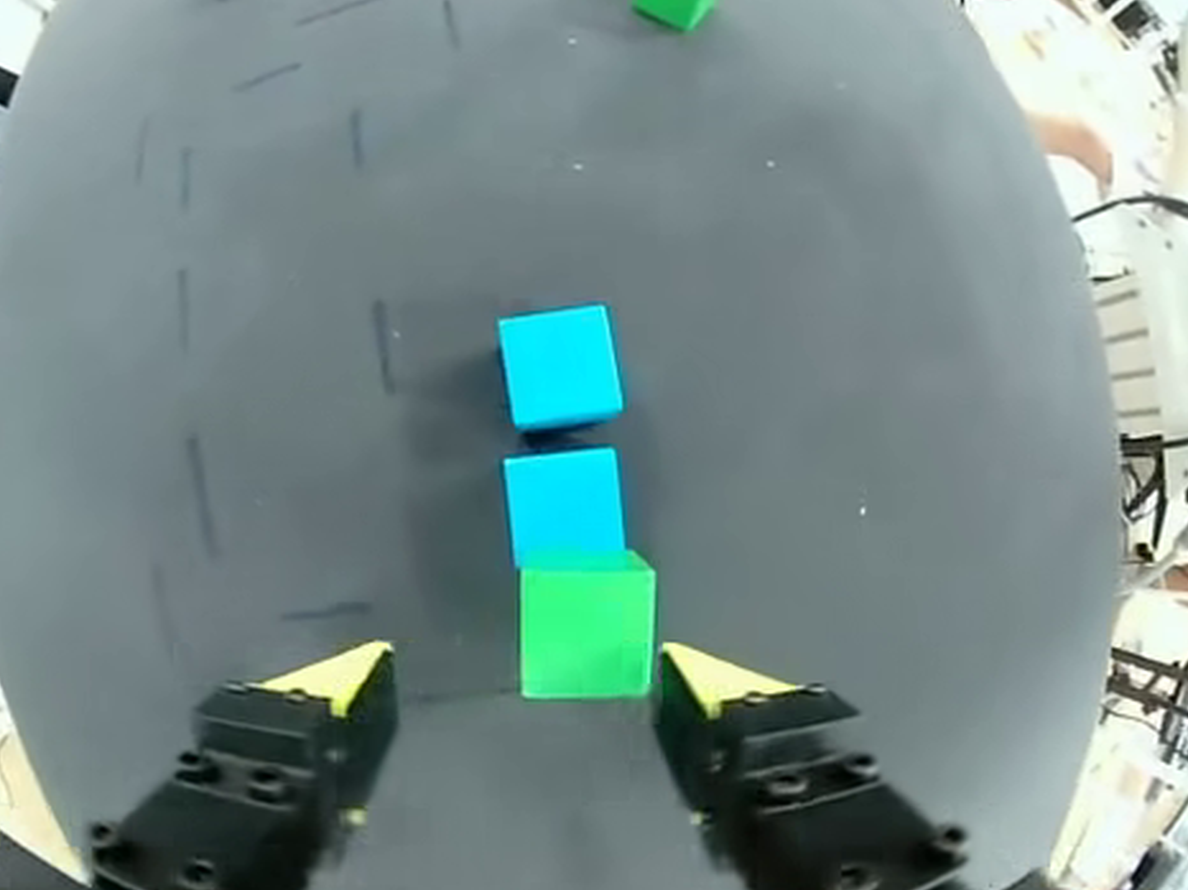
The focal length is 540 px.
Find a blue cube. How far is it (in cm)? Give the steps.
Position in the image: (564, 501)
Edge pixels: (508, 513), (619, 500)
Size in the image = sqrt((619 - 508)^2 + (513 - 500)^2) = 112 px
Physical size: about 3.0 cm
Depth = focal length * physical size / size in the image = 540 * 3.0 / 112 = 14.5 cm
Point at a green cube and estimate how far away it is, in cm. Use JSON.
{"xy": [587, 603], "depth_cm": 11.3}
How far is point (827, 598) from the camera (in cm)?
16.8
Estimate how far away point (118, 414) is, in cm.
18.0
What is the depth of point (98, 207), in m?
0.18
